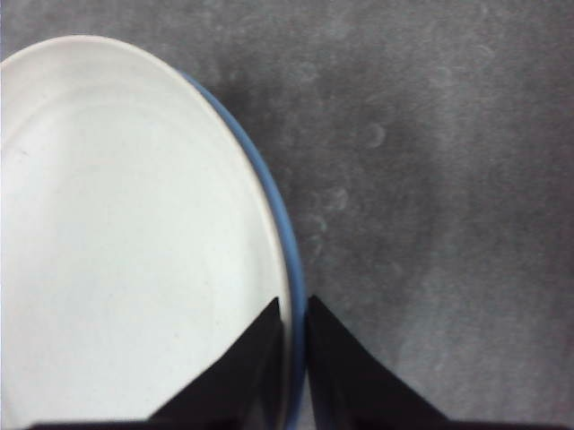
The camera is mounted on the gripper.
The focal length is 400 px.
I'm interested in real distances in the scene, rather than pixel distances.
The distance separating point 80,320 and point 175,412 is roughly 13.0 cm.
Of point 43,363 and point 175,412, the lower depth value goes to point 175,412.
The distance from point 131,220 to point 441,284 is 15.0 cm.
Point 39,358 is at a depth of 18.4 cm.
